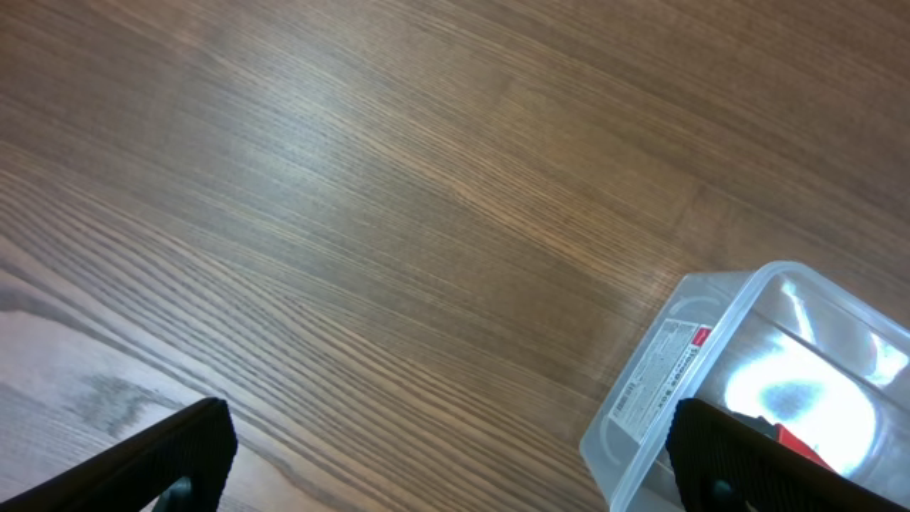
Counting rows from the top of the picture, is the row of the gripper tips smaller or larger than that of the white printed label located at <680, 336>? Larger.
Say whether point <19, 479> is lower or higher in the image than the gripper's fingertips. Lower.
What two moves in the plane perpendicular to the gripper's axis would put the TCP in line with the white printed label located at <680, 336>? Right: 0.144 m, then down: 0.102 m.
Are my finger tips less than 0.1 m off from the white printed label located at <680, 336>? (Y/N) N.
